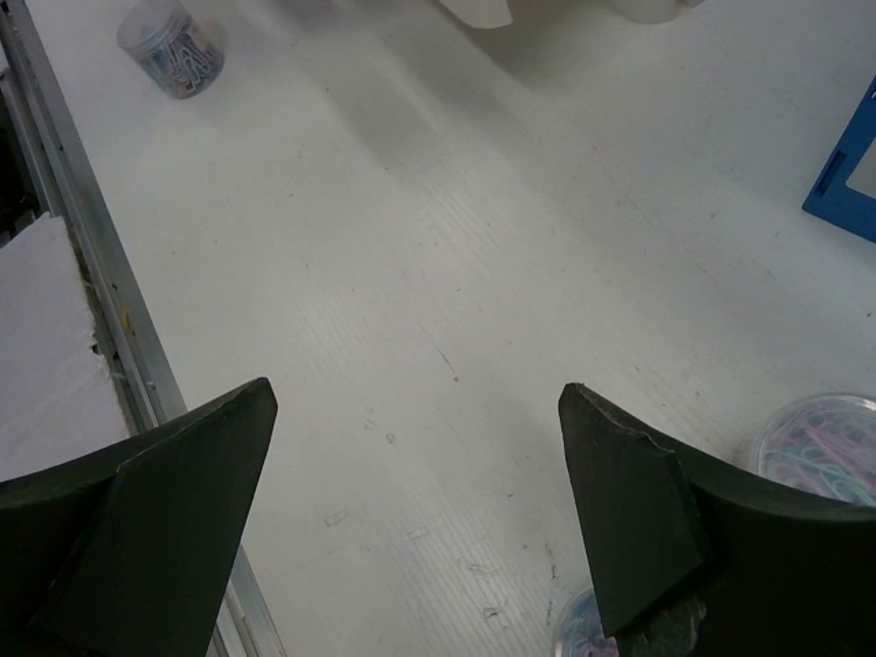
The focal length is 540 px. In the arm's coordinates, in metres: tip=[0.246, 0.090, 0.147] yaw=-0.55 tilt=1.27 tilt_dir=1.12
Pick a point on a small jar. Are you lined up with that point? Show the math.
Small jar: at (170, 49)
Going straight down, the gripper lands at: (505, 461)
Gap right in the image ≈ -0.245 m
Gap up in the image ≈ 0.319 m
Image right, in the arm's axes = (cos(yaw), sin(yaw)) = (cos(-0.55), sin(-0.55)) = (0.853, -0.523)
Image up, in the arm's axes = (-sin(yaw), cos(yaw)) = (0.523, 0.853)
Move = gap right × image right + gap up × image up = -0.245 × (0.853, -0.523) + 0.319 × (0.523, 0.853) = (-0.042, 0.400) m
Goal = tip + move = (0.246, 0.090) + (-0.042, 0.400) = (0.204, 0.490) m
Length of the move = √((-0.042)² + 0.400²) = 0.402 m
Lined up (within 0.02 m)? 0.402 ≥ 0.02, so no
